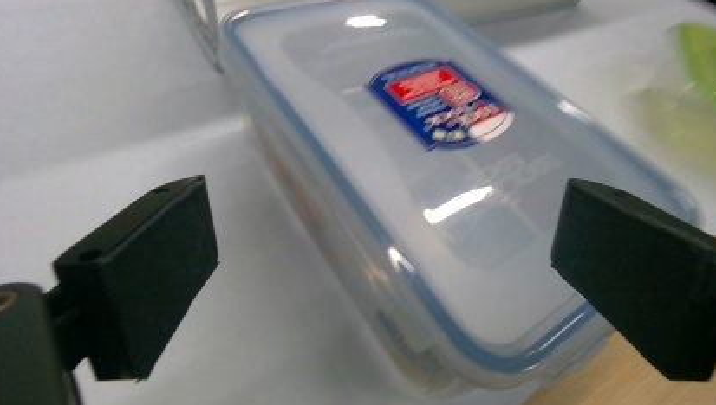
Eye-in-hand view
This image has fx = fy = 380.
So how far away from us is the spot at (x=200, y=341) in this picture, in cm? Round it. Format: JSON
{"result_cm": 15}
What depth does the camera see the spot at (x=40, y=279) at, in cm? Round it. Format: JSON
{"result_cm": 16}
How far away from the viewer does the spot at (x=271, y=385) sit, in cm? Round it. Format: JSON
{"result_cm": 15}
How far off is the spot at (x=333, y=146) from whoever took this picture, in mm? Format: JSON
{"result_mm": 142}
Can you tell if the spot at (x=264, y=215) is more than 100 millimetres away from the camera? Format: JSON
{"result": true}
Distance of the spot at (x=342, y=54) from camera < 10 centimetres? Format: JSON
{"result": false}
